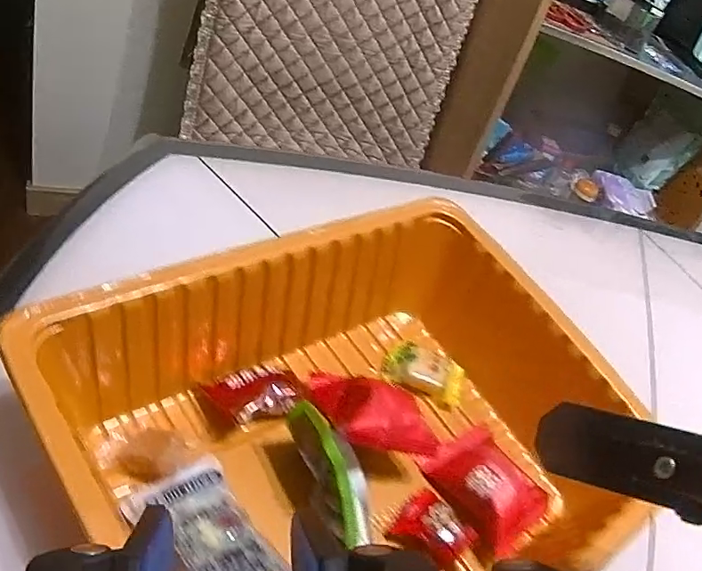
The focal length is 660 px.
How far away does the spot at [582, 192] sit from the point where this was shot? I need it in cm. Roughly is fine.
Depth: 122 cm.
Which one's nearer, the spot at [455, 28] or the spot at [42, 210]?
the spot at [455, 28]
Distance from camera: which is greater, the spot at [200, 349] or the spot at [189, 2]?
The spot at [189, 2] is farther.
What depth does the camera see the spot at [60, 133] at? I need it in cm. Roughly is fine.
Approximately 133 cm.
